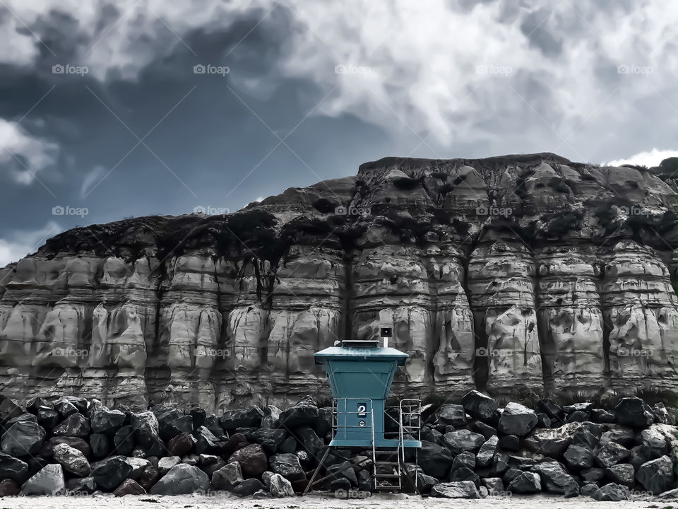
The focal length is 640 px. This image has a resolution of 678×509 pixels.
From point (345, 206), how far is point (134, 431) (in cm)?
2062

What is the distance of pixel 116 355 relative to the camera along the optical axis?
100ft

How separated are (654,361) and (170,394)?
73.3 ft

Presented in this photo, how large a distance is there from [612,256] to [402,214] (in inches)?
424

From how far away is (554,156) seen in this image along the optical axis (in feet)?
135

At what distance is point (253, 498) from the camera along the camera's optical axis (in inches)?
704

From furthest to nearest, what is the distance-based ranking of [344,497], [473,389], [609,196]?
[609,196] > [473,389] > [344,497]

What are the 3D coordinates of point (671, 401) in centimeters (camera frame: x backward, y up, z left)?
(-2850, -652, -1471)

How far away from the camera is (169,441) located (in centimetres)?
2009

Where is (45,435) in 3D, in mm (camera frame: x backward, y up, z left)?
(-20031, -5615, 9132)

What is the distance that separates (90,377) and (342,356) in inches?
642

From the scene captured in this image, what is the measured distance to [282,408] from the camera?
29594 mm

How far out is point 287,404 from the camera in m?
29.7

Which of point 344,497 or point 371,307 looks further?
point 371,307

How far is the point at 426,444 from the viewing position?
67.4 feet

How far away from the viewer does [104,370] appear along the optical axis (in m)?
30.5

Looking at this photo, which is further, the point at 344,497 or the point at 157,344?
the point at 157,344

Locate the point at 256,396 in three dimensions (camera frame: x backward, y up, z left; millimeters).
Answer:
(-29953, -6622, 3861)

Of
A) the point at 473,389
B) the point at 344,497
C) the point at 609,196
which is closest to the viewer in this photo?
the point at 344,497

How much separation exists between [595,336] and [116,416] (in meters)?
21.3

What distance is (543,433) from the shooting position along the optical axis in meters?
22.4

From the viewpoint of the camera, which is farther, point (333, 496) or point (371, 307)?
point (371, 307)

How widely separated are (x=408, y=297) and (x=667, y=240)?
14.1 metres
